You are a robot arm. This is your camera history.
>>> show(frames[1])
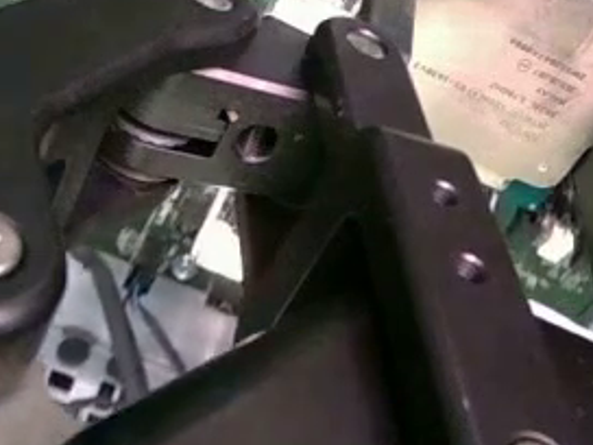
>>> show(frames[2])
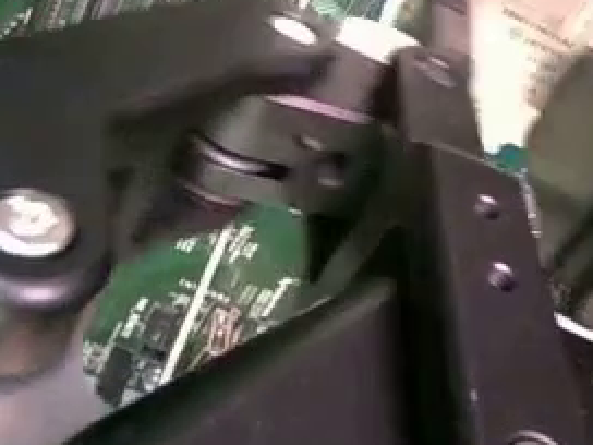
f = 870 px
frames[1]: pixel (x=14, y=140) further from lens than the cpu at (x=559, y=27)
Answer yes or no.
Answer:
no
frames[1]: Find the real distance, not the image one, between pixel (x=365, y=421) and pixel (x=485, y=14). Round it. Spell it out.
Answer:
eight centimetres
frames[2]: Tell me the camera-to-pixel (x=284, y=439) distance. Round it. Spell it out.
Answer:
seven centimetres
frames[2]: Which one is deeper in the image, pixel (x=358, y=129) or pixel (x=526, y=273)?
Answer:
pixel (x=358, y=129)
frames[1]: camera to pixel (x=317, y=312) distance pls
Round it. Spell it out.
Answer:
eight centimetres
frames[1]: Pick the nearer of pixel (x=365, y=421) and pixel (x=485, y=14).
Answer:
pixel (x=365, y=421)
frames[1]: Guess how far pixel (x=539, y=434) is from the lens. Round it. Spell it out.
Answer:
seven centimetres
